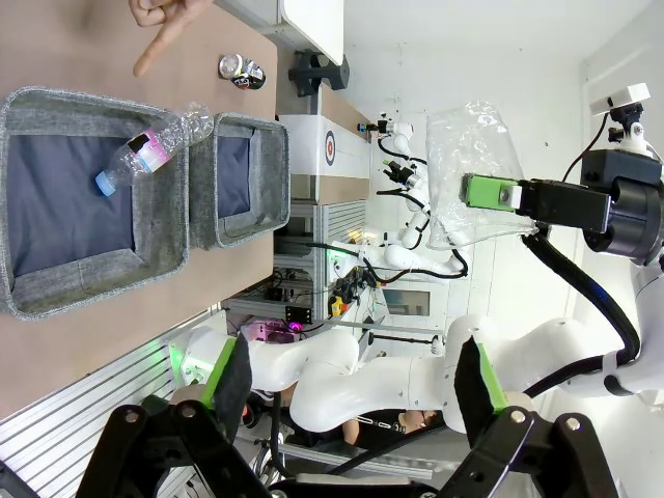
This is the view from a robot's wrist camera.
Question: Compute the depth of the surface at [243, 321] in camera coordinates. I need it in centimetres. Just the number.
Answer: 254.1

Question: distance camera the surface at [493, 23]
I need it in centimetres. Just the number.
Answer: 231.1

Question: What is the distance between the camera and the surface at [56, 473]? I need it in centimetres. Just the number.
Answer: 44.5

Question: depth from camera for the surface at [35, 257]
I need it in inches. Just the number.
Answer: 13.1

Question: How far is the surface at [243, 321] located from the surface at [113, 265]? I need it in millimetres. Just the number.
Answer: 2161

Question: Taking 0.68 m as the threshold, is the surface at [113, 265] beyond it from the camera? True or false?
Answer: False

